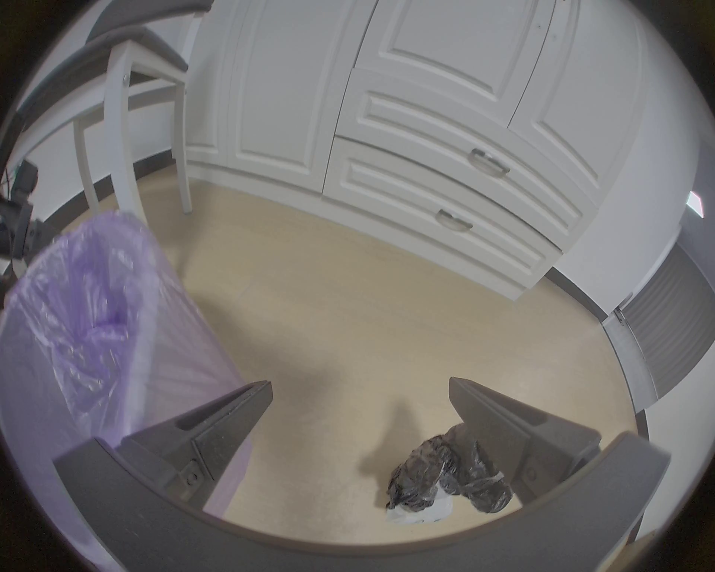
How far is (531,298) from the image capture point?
2.322ft

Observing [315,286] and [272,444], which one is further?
[315,286]

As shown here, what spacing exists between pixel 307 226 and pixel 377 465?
59.7 centimetres

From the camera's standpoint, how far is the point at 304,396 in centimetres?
26.2

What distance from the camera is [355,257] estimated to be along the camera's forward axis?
53.2 centimetres

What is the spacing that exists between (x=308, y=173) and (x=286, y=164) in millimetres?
85

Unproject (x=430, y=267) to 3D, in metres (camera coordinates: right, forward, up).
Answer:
(0.239, 0.607, 0.063)

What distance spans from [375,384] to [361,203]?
486 mm

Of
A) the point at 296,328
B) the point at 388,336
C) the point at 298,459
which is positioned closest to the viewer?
the point at 298,459

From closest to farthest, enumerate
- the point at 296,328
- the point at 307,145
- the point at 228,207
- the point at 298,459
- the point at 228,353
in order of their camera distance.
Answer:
the point at 298,459 < the point at 228,353 < the point at 296,328 < the point at 307,145 < the point at 228,207

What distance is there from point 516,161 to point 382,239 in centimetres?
45.4

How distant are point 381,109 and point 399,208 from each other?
27.0cm

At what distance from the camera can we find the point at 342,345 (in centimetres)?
34.0

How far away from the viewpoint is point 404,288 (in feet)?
1.63

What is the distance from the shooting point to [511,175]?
1.221 ft

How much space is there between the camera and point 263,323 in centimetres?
32.4

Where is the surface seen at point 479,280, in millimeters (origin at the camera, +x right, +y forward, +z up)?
(434, 619, 21)

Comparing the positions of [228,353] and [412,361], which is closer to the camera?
[228,353]

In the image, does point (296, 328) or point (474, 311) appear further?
point (474, 311)

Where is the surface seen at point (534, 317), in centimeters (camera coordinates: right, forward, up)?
(71.5, 60.8, -12.7)

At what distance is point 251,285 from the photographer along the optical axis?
0.37 meters

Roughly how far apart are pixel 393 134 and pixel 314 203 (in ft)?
1.06

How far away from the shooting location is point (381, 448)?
9.19 inches
